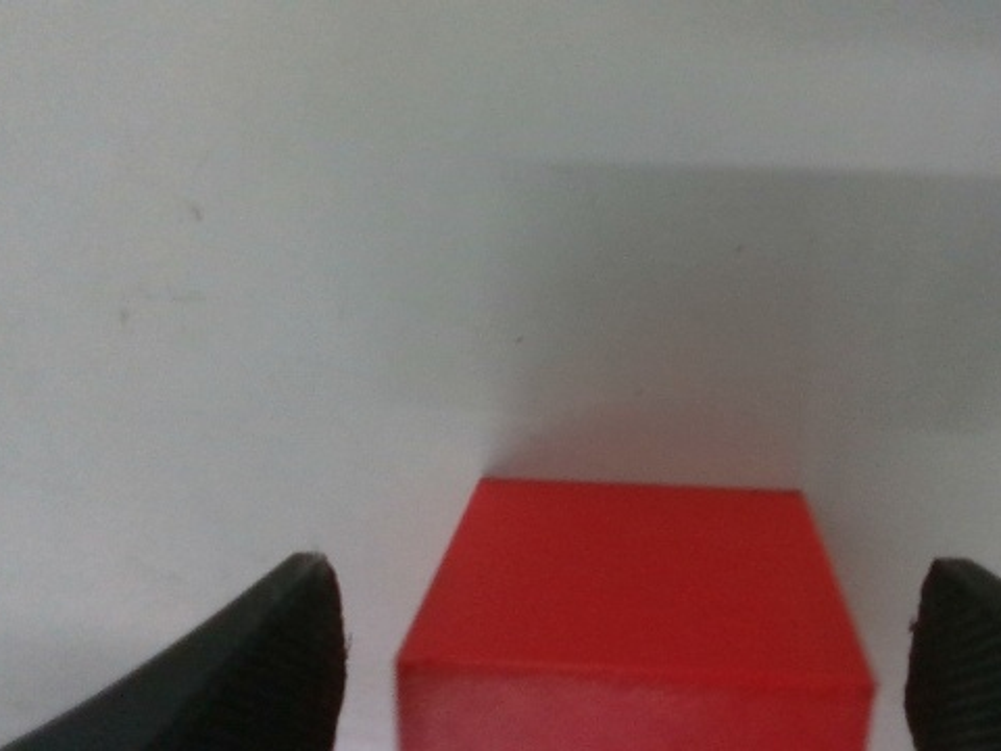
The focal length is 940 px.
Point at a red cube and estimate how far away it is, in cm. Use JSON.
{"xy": [635, 614], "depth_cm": 11.9}
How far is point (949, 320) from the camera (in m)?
0.144
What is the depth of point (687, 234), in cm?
14.2
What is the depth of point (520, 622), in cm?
11.7
